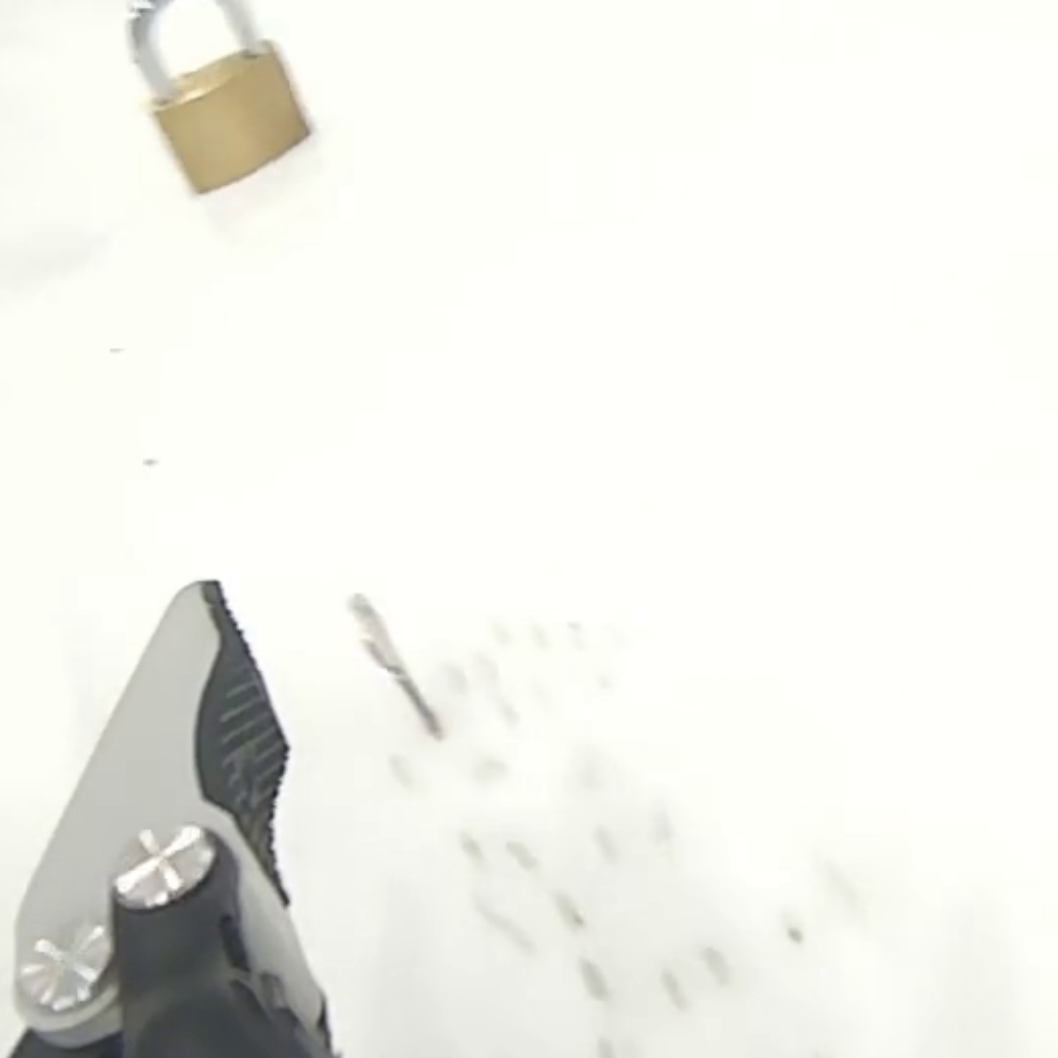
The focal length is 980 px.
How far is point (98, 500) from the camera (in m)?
0.257
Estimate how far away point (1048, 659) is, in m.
0.230
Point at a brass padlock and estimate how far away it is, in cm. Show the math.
Location: (227, 117)
Endpoints: (153, 100), (266, 44)
Span in the image = sqrt((266 - 153)^2 + (100 - 44)^2) = 126 px
Physical span: about 3.9 cm
Depth = focal length * physical span / span in the image = 980 * 3.9 / 126 = 30.3 cm
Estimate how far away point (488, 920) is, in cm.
20.1
